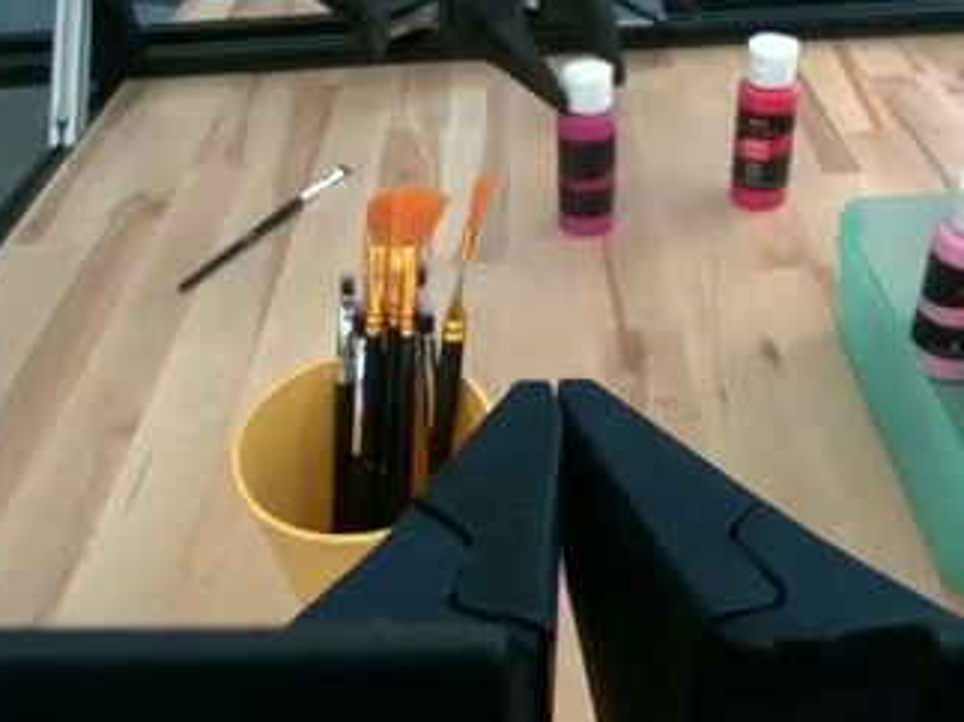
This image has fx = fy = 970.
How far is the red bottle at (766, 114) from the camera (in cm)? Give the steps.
Real size ≈ 10.2 cm
Edges: (758, 210), (773, 34)
Apparent size = √((773 − 758)² + (210 − 34)²) = 177 px
Depth = focal length × real size / apparent size = 970 × 10.2 / 177 = 55.9 cm
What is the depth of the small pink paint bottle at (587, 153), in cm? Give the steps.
Real size ≈ 10.0 cm
Edges: (587, 58), (587, 234)
Apparent size = 234 − 58 = 176 px
Depth = focal length × real size / apparent size = 970 × 10.0 / 176 = 55.1 cm
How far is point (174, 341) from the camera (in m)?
0.510
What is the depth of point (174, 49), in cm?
79.8
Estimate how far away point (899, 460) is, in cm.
39.4
